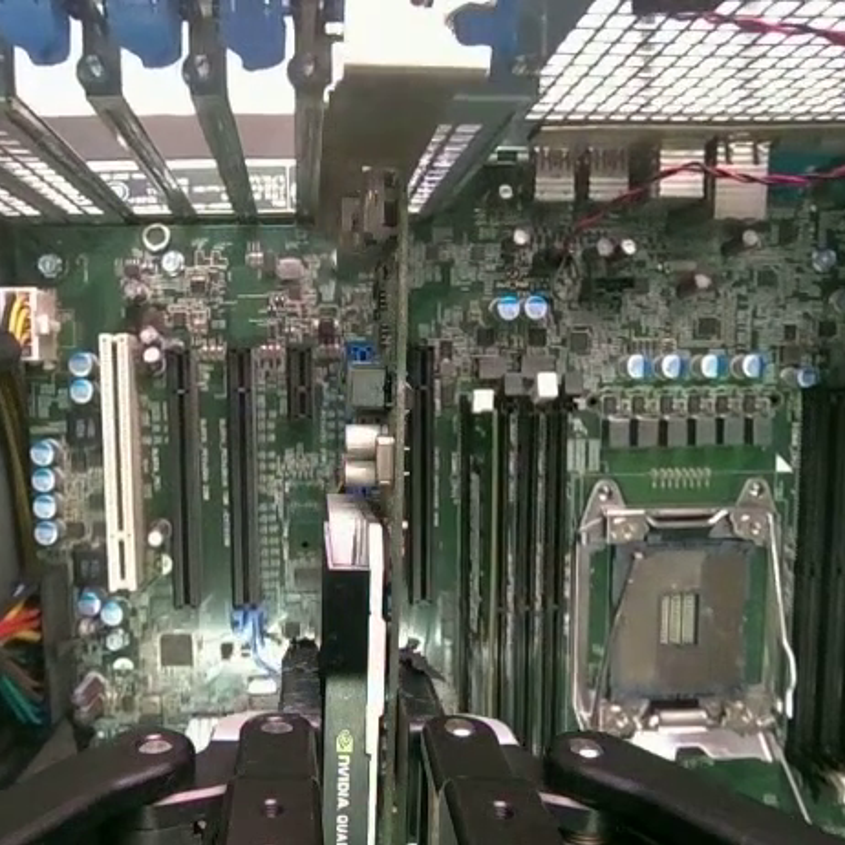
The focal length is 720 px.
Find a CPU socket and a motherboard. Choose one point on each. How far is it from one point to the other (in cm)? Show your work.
CPU socket: at (681, 663), depth ≈ 26.2 cm
Motherboard: at (648, 556), depth ≈ 25.8 cm
Offset in the image plane ≈ 4.2 cm
Depth offset = 26.2 - 25.8 = 0.4 cm
Distance = sqrt(offset in the image plane^2 + depth offset^2) = sqrt(4.2^2 + 0.4^2) = 4.2 cm
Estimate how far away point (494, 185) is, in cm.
24.4
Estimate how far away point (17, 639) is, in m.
0.23
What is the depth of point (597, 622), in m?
0.26
